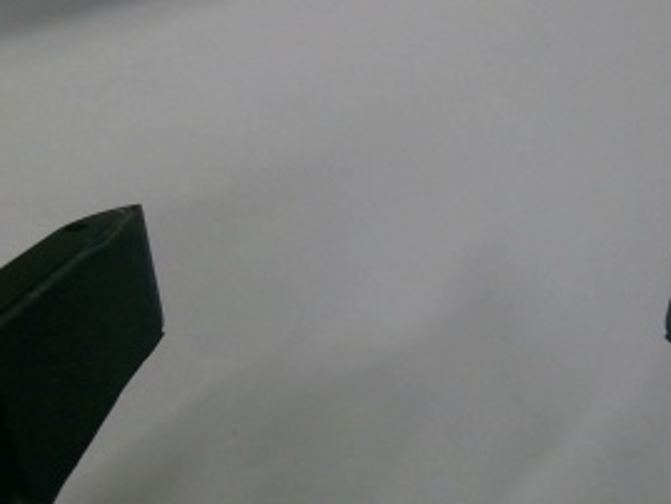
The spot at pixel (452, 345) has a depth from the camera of 140 mm.
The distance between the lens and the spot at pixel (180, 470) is 119 mm.
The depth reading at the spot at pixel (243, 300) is 142 mm.
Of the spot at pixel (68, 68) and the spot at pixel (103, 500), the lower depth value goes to the spot at pixel (103, 500).
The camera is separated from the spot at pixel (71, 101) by 175 mm.
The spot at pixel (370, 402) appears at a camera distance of 130 mm.
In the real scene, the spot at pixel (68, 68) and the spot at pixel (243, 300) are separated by 104 mm, point to point.
